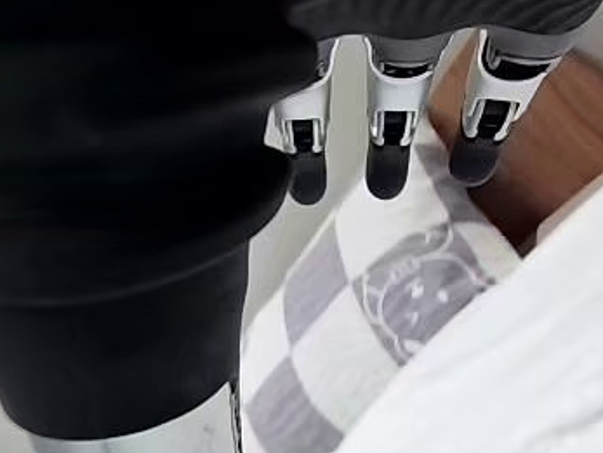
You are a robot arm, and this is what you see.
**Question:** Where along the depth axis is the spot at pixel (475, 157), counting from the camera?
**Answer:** roughly 7.1 in

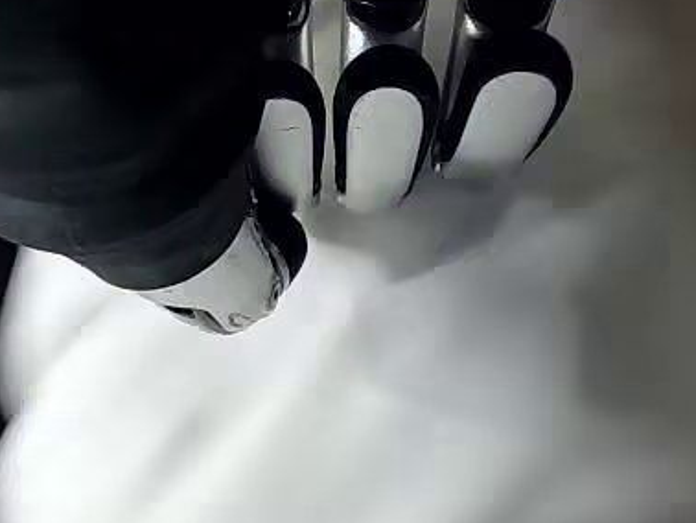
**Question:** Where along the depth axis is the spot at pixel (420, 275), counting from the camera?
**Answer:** roughly 4.6 in

